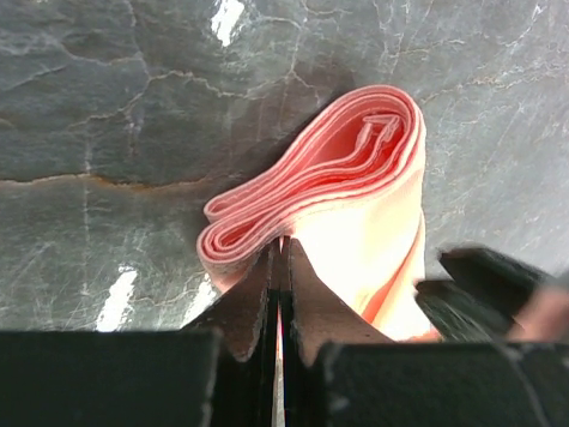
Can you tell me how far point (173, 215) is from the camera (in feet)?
0.414

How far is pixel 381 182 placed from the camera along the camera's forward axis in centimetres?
14.6

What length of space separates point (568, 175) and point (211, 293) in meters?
0.377

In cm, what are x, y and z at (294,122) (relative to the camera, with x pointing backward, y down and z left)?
(-13.7, -2.7, -0.3)

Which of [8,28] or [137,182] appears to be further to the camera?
[137,182]

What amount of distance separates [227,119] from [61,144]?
41mm

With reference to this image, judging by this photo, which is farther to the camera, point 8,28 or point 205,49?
point 205,49

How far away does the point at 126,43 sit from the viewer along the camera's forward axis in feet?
0.300

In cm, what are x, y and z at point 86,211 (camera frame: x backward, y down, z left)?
(-10.8, 0.0, 4.5)

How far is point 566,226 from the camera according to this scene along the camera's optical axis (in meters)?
0.545

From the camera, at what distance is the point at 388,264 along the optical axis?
8.08 inches

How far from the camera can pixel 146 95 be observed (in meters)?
0.101

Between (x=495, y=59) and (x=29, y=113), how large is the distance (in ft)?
0.600

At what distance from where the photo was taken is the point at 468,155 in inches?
9.29

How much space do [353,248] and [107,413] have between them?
0.498ft

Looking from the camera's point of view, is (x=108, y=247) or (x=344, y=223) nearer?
(x=108, y=247)

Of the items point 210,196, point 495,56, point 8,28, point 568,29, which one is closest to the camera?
point 8,28

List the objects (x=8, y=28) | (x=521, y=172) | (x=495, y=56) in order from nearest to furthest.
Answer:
1. (x=8, y=28)
2. (x=495, y=56)
3. (x=521, y=172)

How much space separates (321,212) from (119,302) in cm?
6.5

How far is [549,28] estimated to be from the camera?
0.215 meters

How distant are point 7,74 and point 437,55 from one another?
0.455ft

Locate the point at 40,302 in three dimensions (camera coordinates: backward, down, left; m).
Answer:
(-0.114, 0.021, 0.059)

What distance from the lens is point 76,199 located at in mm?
104
